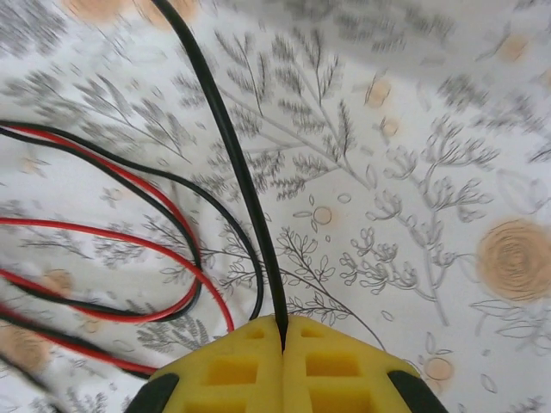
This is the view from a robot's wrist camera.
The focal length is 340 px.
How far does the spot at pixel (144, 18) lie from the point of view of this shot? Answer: 17.7 cm, roughly.
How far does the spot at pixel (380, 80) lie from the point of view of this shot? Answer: 16.8 cm, roughly.
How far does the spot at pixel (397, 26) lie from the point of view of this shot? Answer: 16.8 cm, roughly.
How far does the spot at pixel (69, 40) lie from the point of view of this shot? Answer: 17.9 cm, roughly.
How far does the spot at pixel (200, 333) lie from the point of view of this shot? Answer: 17.0 cm, roughly.
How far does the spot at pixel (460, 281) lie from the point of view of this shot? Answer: 16.3 cm, roughly.
